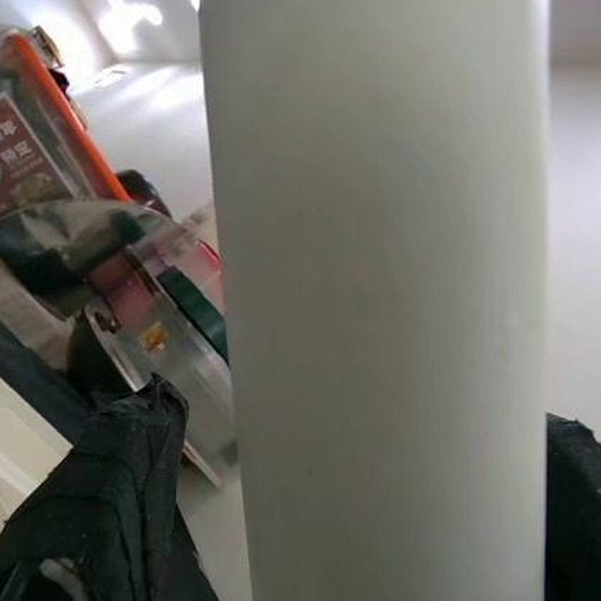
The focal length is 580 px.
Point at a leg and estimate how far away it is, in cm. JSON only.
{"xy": [382, 341], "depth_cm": 6.2}
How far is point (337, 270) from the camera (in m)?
0.062
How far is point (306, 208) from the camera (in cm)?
6.2
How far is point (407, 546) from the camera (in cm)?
6.4
